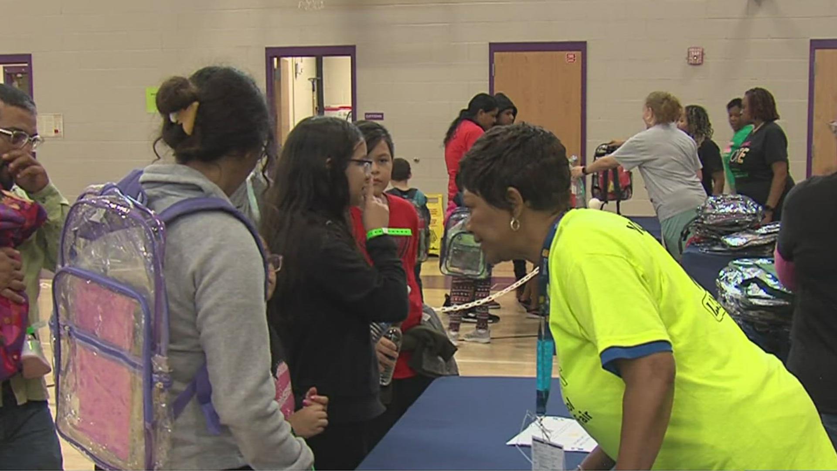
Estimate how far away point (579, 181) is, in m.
6.123
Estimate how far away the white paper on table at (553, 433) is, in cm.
203.9
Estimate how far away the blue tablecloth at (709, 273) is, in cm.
449.2
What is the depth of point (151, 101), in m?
9.438
